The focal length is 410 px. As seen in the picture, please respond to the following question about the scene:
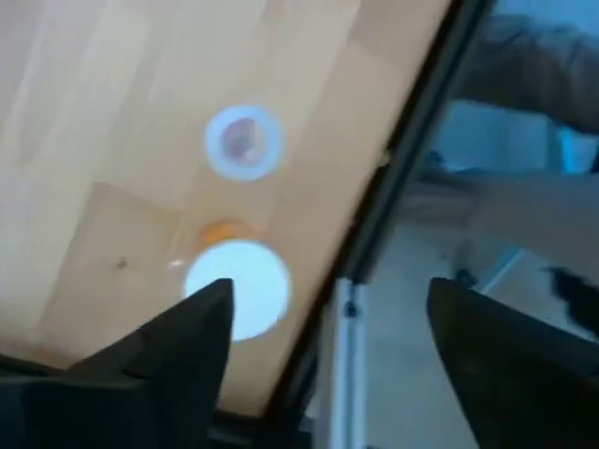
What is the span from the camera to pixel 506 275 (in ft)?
3.926

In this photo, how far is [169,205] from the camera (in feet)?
0.729

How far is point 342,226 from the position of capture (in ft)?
0.826

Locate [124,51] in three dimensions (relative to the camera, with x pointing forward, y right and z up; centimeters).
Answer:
(20.2, -8.9, 8.8)

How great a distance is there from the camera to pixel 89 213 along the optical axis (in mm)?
212

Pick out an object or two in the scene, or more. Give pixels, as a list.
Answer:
- white cap (238, 289)

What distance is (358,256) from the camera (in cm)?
25.6

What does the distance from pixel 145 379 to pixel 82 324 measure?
19.3 centimetres

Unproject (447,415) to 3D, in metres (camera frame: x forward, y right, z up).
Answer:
(1.372, 0.504, -0.653)

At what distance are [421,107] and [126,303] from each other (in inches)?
8.22

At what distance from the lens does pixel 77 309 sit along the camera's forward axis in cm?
22.0

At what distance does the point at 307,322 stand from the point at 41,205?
0.542ft

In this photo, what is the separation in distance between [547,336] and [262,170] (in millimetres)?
181

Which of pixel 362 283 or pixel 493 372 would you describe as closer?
pixel 493 372

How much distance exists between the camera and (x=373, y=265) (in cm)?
26.0

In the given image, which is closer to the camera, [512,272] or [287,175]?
[287,175]

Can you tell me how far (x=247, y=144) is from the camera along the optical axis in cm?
22.6
